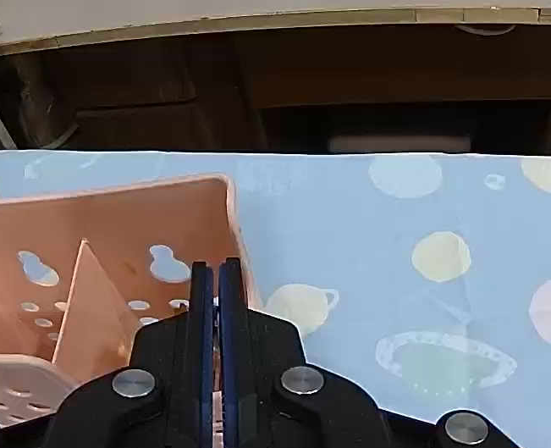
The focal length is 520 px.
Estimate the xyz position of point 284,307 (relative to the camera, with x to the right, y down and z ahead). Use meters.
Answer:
(0.006, 0.048, 0.296)

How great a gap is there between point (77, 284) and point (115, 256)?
22 mm

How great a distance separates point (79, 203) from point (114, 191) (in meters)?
0.015

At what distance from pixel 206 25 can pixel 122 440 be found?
441 mm

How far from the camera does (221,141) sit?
2.455 ft

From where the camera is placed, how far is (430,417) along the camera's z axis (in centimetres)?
24.1

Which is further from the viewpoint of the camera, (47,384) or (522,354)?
(522,354)

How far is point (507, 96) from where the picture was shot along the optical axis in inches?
23.61

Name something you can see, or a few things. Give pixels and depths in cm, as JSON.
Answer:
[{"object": "tablecloth", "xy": [509, 301], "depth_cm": 27.1}, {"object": "caddy", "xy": [35, 301], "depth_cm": 22.1}]

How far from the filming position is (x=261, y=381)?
87mm

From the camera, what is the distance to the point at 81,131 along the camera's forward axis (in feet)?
2.468

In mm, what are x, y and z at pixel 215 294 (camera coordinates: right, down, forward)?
(-13, 16, 116)

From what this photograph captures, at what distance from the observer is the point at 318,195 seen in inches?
13.52

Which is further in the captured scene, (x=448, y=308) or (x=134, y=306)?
(x=448, y=308)

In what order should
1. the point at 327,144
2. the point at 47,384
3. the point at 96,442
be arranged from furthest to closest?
the point at 327,144
the point at 47,384
the point at 96,442

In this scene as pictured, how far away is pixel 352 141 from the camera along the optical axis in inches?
37.77

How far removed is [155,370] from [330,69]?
55.0 cm

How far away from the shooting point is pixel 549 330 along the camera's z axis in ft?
0.834
